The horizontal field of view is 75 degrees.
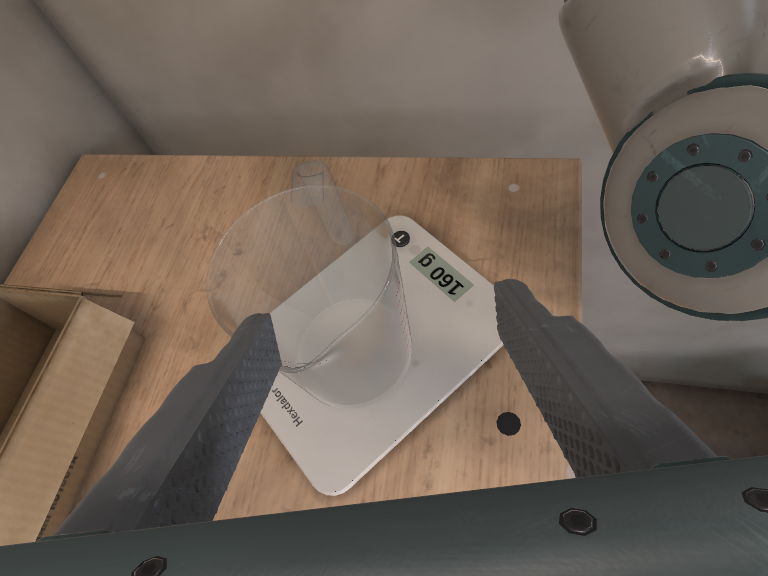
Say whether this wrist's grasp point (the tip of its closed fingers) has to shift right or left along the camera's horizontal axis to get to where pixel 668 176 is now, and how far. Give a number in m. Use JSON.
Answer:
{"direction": "right", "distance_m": 0.119}

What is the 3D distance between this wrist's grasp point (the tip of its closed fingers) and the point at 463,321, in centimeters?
22.8

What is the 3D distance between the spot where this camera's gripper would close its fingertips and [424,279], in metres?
0.248

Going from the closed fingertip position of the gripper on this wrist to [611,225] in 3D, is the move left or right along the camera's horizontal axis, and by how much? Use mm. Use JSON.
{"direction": "right", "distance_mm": 108}

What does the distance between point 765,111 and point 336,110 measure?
532 millimetres

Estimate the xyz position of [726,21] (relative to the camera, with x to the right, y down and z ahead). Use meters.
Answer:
(0.135, -0.105, 0.199)

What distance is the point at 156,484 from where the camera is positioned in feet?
0.349

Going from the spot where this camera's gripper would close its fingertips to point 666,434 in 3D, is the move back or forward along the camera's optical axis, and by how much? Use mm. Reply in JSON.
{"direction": "back", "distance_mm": 111}

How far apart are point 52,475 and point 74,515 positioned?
35.4cm

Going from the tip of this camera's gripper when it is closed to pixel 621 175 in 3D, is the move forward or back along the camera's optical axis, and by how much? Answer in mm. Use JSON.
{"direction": "forward", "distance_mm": 23}

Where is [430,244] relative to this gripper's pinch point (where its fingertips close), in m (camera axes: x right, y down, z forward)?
(0.043, -0.055, 0.262)

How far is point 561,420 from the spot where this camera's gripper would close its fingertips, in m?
0.092

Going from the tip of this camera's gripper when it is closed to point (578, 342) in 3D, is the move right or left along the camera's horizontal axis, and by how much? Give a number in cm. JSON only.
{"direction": "right", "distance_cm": 5.3}

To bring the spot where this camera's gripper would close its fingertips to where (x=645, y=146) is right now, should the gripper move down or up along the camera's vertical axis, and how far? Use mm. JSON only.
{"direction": "up", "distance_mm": 76}

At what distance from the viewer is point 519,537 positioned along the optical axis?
65 millimetres

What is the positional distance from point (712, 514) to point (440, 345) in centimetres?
35.5

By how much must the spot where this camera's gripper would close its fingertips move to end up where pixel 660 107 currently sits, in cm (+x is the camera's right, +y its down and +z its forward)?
(12.0, -9.4, 1.2)

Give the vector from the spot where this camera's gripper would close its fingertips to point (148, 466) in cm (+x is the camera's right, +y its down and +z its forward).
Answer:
(-5.3, 2.5, -9.6)

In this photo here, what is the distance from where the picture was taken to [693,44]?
0.203 metres

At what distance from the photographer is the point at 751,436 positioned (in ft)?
3.738
